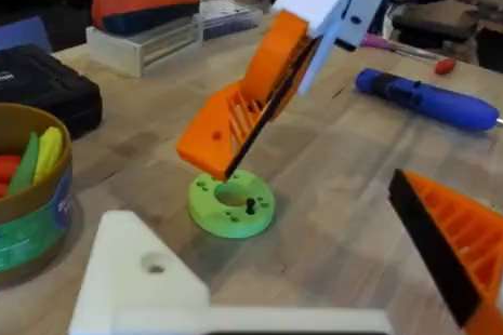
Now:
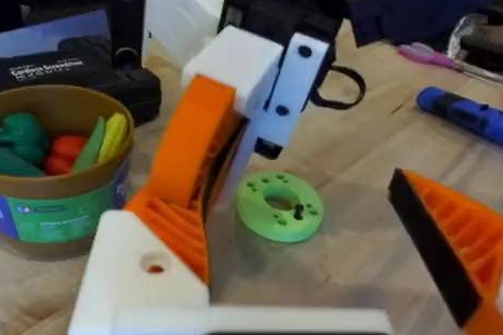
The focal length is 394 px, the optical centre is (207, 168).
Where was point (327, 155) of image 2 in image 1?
[275, 145]
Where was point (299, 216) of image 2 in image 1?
[251, 211]
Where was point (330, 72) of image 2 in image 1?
hidden
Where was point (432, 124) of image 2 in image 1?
[371, 105]
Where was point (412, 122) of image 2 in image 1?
[353, 104]
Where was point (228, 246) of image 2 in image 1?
[184, 251]
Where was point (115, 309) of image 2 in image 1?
on the gripper
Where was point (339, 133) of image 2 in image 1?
[284, 122]
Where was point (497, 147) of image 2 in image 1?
[432, 121]
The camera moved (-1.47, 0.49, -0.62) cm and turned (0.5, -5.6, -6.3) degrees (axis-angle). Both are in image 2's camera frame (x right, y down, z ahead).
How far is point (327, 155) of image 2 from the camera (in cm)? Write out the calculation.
Match in image 1: (275, 145)
Lens distortion: small
Corrected for the turn = (275, 145) rotated by (-0.5, 5.6, 6.3) degrees = (317, 158)
Disparity in x = 317 - 327 = -10 px
Pixels from centre = 317 - 207 = 110 px
Depth = (focal length * move right - pixels from centre * move ahead) / disparity = (394 * (-1.47) - 110 * (-0.62)) / (-10) = (-579.18 - (-68.2)) / (-10) = -510.98 / (-10) = 51.1 cm
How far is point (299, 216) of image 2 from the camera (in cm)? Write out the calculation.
Match in image 1: (251, 211)
Lens distortion: small
Corrected for the turn = (251, 211) rotated by (-0.5, 5.6, 6.3) degrees = (285, 222)
Disparity in x = 285 - 299 = -14 px
Pixels from centre = 285 - 207 = 78 px
Depth = (focal length * move right - pixels from centre * move ahead) / disparity = (394 * (-1.47) - 78 * (-0.62)) / (-14) = (-579.18 - (-48.36)) / (-14) = -530.82 / (-14) = 37.9 cm
